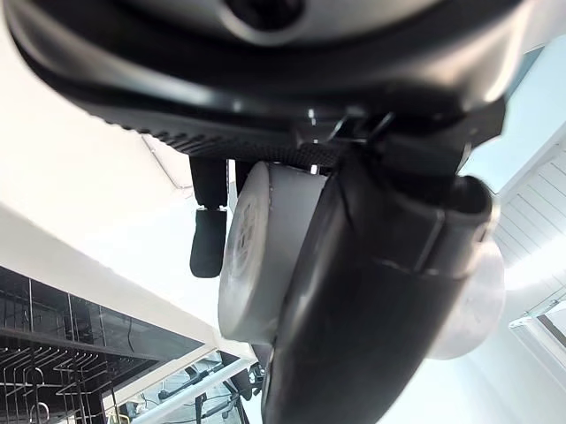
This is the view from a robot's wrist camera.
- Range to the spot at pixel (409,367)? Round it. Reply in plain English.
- The spot at pixel (409,367) sits 0.07 metres from the camera.
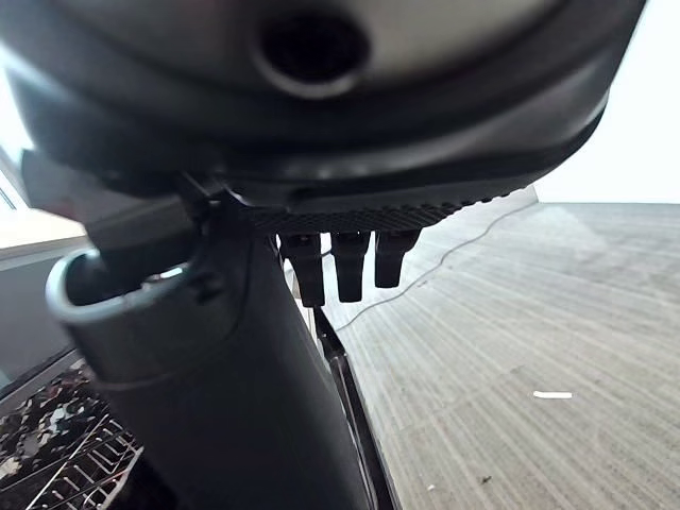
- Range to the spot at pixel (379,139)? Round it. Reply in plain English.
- The spot at pixel (379,139) sits 0.06 metres from the camera.
